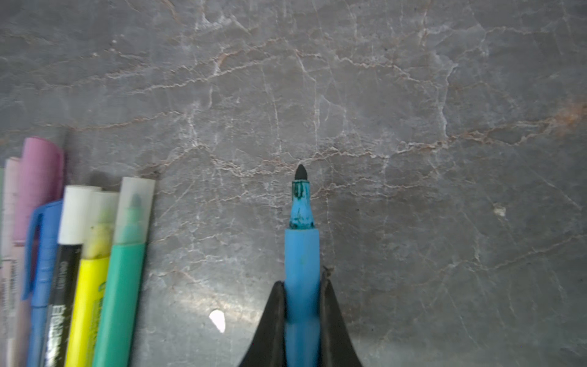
Q: What depth would a depth sensor at the camera report for the grey table seen at (413, 127) in mm? Return JSON.
A: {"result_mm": 115}
Q: Does point (405, 61) appear closer to the camera than the blue pen seen at (301, 251) in this picture? Return JSON.
A: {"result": false}
Q: Estimate how far from the lens point (255, 126) is. (Unit: mm) Return JSON.
A: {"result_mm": 125}
Q: I want to know how far point (74, 288) is from the camera. (Unit: mm) Return JSON.
A: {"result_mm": 118}
Q: Tell me the distance from the viewpoint to point (504, 283). (Unit: mm) Return JSON.
A: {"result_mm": 106}
Q: Distance of point (111, 255) from the lens in mm? Return JSON.
A: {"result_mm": 117}
